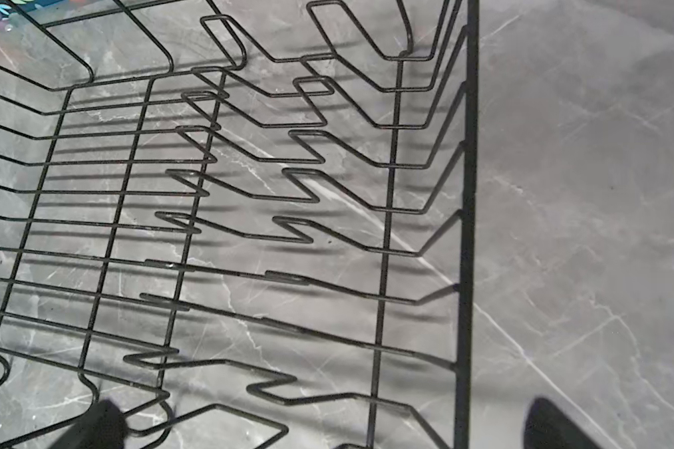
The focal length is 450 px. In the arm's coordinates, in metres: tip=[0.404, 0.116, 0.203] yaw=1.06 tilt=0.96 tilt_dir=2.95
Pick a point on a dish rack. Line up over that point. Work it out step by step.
Dish rack: pixel (166, 217)
Going straight down, the gripper lands at: (453, 393)
Error right in the picture ≈ -0.209 m
Error up in the picture ≈ 0.121 m
Picture right, in the arm's axes = (cos(yaw), sin(yaw)) = (cos(1.06), sin(1.06)) = (0.489, 0.872)
Picture up, in the arm's axes = (-sin(yaw), cos(yaw)) = (-0.872, 0.489)
Move = error right × picture right + error up × picture up = -0.209 × (0.489, 0.872) + 0.121 × (-0.872, 0.489) = (-0.208, -0.123) m
Goal = tip + move = (0.404, 0.116) + (-0.208, -0.123) = (0.196, -0.007) m
Length of the move = √((-0.208)² + (-0.123)²) = 0.242 m
Already lined up (within 0.02 m)? 0.242 ≥ 0.02, so no
